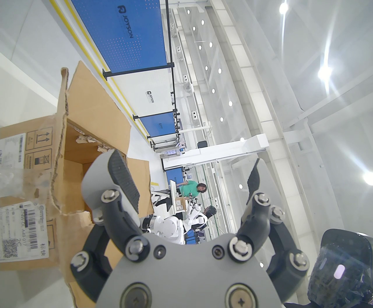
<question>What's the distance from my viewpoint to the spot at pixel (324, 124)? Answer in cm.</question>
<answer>~369.8 centimeters</answer>
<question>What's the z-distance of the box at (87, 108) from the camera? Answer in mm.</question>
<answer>~291 millimeters</answer>
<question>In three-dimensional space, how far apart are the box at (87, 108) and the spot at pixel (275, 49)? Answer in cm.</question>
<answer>~625.8 centimeters</answer>
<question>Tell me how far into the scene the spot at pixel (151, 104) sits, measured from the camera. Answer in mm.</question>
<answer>~3170 millimeters</answer>
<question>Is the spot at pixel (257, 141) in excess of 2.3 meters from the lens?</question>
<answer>Yes</answer>
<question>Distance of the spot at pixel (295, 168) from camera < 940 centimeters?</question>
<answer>Yes</answer>
